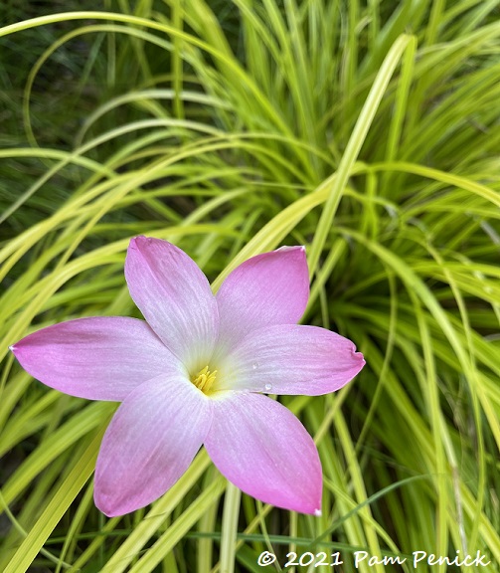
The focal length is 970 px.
To pick up the pink petal at column 94, row 356, how wide is it across? (in millimetres) Tell me briefly.
Answer: Best guess: 18 millimeters.
depth from camera for the pink petal at column 94, row 356
(in millimetres) Tell me briefly.
Answer: Close to 222 millimeters.
